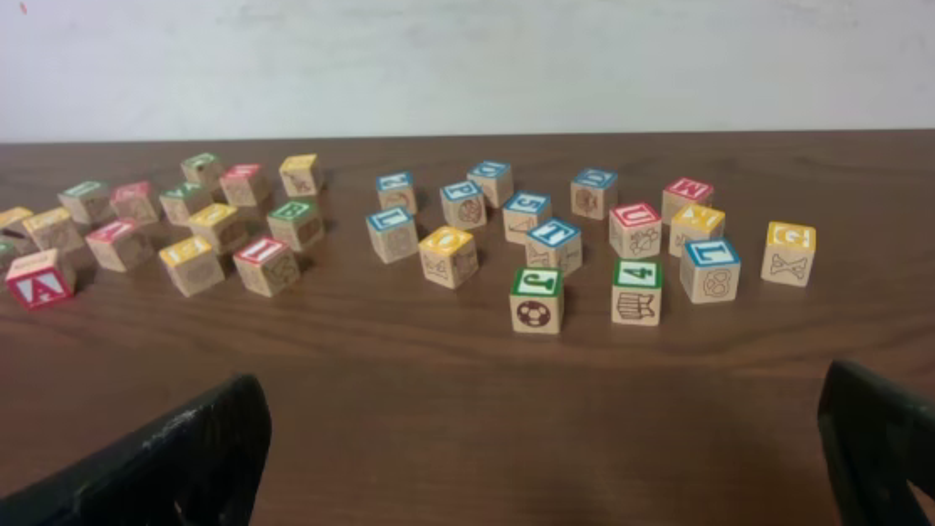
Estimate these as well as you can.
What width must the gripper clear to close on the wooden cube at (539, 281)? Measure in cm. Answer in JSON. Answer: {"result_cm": 3.2}
